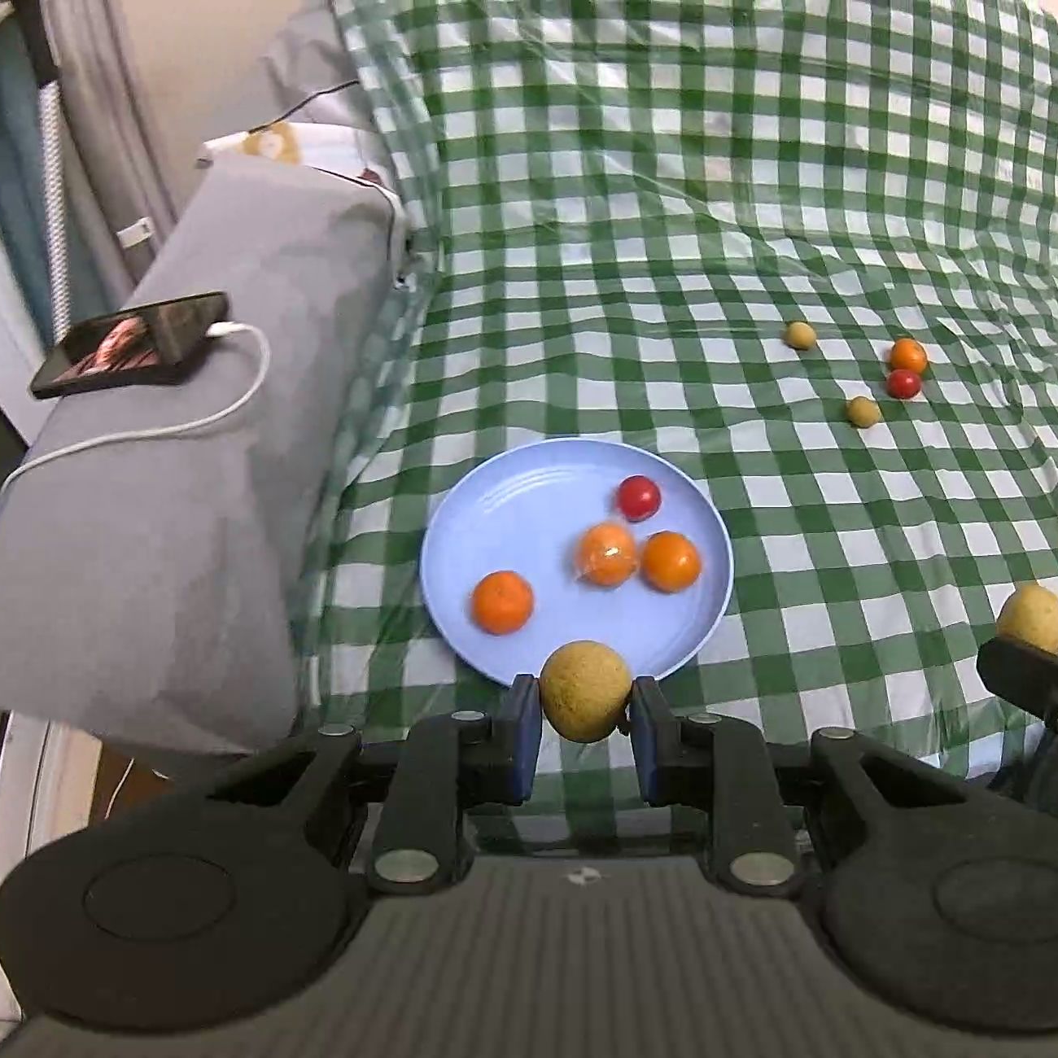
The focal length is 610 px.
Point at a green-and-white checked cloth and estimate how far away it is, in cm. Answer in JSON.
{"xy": [768, 204], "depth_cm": 62.9}
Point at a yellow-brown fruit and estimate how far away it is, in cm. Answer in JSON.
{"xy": [585, 690], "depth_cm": 13.5}
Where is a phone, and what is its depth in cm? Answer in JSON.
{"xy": [129, 344], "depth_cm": 28.9}
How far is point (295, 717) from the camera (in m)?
0.327
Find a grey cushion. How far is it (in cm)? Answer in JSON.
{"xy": [198, 456], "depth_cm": 28.2}
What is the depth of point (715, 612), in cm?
36.0
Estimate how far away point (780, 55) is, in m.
0.504
